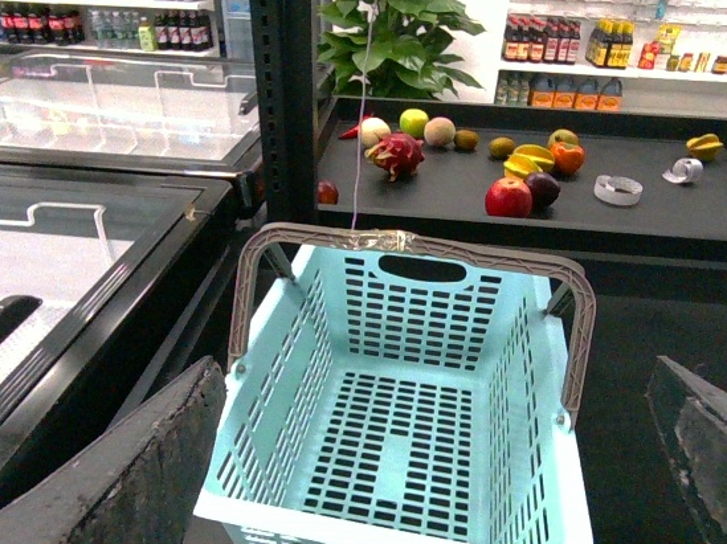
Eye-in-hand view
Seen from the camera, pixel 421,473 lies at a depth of 613 mm.
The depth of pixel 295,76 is 821 mm.
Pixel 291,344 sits 588 mm from the camera.
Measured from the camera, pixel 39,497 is 66 mm away.
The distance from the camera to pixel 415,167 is 1312 mm.
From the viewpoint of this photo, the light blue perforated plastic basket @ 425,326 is 729 mm away.
